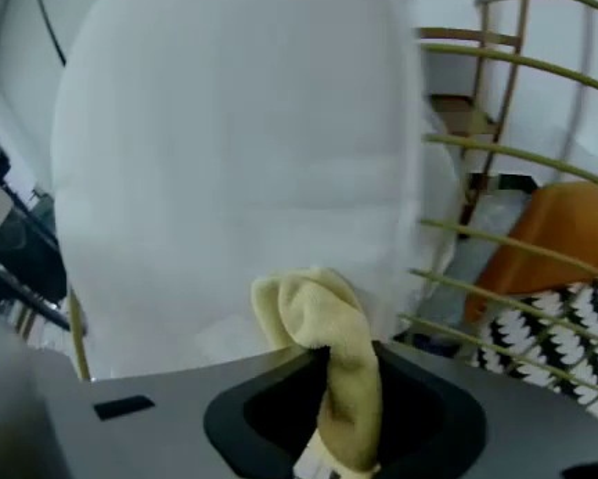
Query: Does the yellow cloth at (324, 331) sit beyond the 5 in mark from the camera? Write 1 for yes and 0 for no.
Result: 0
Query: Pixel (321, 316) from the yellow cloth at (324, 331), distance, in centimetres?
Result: approx 0.7 cm
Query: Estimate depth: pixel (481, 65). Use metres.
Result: I'd say 0.375 m.
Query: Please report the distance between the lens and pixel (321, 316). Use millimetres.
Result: Close to 96 mm.
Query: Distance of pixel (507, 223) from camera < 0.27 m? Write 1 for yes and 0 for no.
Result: 0
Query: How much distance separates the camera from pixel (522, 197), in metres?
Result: Somewhere near 0.628 m.
